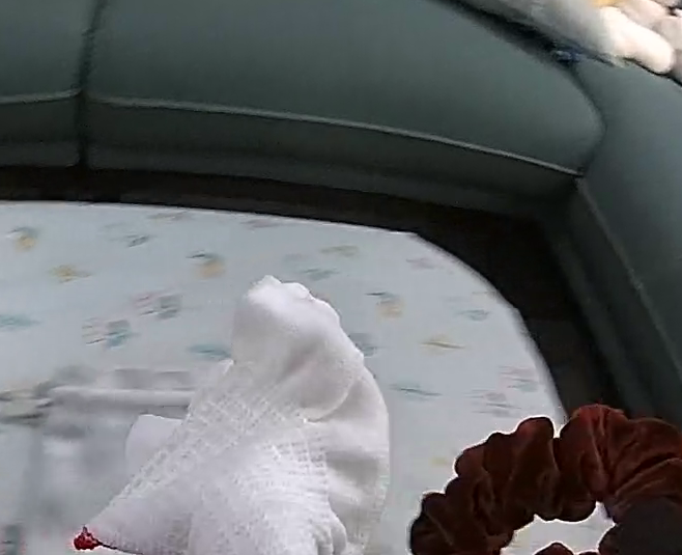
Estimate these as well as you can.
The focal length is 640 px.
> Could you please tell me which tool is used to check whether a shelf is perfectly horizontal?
A spirit level
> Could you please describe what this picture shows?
A bunched-up white cloth with a small red tip and a dark reddish-brown scrunchie are in front of a pale patterned surface bordered by dark green padded panels.
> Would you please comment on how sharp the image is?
The image is somewhat blurry, especially in the background.
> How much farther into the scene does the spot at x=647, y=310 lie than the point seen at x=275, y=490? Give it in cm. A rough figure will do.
Approx. 63 centimeters.
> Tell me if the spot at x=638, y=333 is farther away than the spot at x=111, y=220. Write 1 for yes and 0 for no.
1
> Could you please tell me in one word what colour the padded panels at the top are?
Green
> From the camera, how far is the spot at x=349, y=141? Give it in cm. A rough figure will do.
Approx. 78 centimeters.
